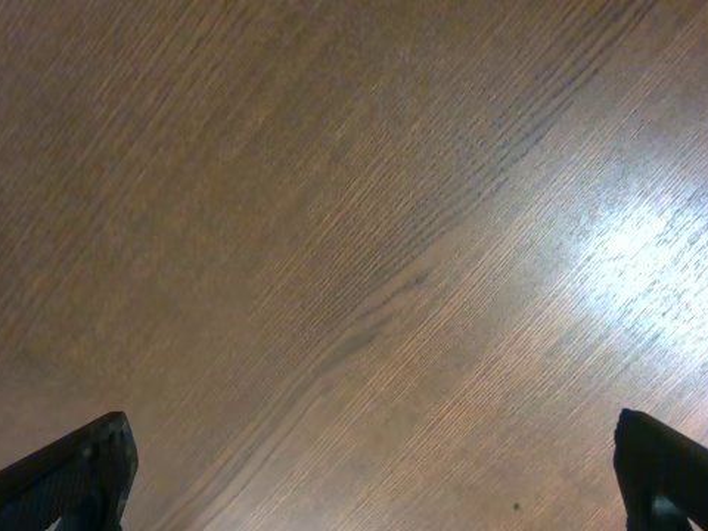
How much extra depth does the spot at pixel column 682, row 400 have over the spot at pixel column 157, row 24 in inches? Roughly is fine. Say it as you would aloud.
Three inches.
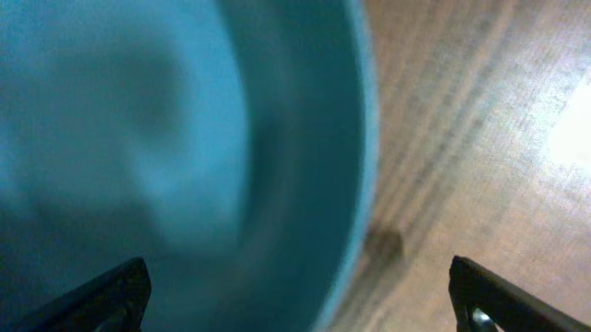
How much extra depth does the spot at pixel column 61, row 48 have over the spot at pixel column 477, row 26 in inches? Roughly is fine. Say it as you would aloud.
One inch.
